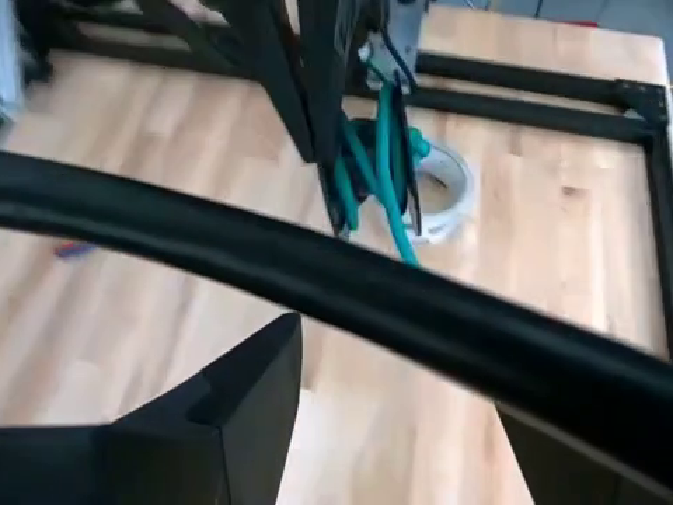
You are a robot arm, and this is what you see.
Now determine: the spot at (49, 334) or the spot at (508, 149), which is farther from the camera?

spot at (508, 149)

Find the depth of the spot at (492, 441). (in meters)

0.377

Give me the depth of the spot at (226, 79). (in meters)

0.559

